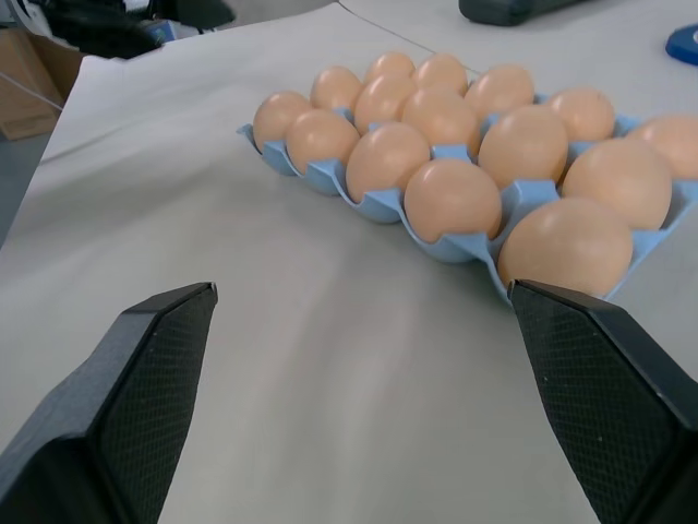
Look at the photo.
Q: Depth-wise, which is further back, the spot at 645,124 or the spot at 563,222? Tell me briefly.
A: the spot at 645,124
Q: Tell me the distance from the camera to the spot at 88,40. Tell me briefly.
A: 267 mm from the camera.
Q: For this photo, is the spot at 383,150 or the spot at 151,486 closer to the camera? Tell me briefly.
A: The spot at 151,486, by the look of it.
